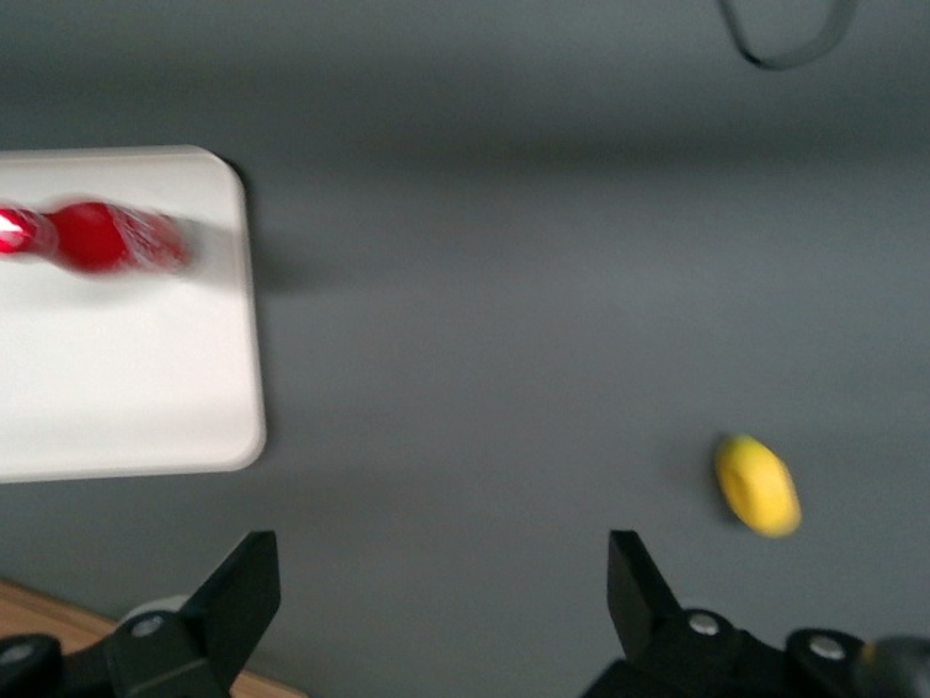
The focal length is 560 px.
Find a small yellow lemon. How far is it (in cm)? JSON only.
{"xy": [756, 486], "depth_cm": 45.5}
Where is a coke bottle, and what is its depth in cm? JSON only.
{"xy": [95, 236], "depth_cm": 33.8}
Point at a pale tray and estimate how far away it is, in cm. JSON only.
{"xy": [130, 391], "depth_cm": 46.4}
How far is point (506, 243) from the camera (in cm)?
46.9
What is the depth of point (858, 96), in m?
0.470
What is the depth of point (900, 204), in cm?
48.3
